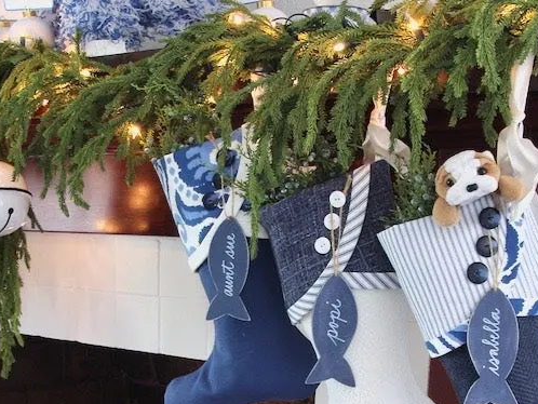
From the image, the width of the fish-shaped name tag at pixel [493, 352] is estimated at 0.06 m.
From one end to the other, the fish-shaped name tag at pixel [493, 352] is roughly 0.14 m.
In this photo, of the navy corduroy stocking at pixel [245, 357] and the white ribbon at pixel [522, 151], the more distant one is the navy corduroy stocking.
